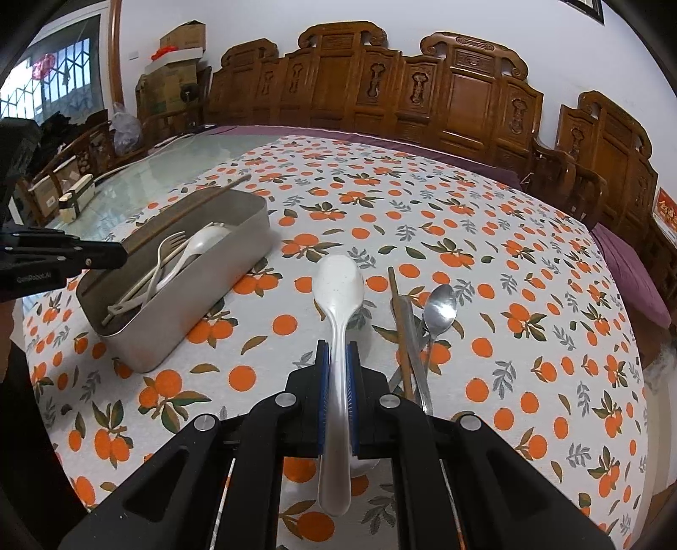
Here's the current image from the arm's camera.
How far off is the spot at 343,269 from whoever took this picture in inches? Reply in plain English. The z-distance from the camera to the spot at 343,269 is 6.0in.
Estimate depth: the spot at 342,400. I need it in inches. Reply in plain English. From where the picture was taken, the spot at 342,400 is about 4.1in away.
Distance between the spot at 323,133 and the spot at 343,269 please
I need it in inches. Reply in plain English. The distance separating the spot at 323,133 and the spot at 343,269 is roughly 46.6in.
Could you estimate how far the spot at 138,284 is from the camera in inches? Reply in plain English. From the lens, the spot at 138,284 is about 9.0in away.
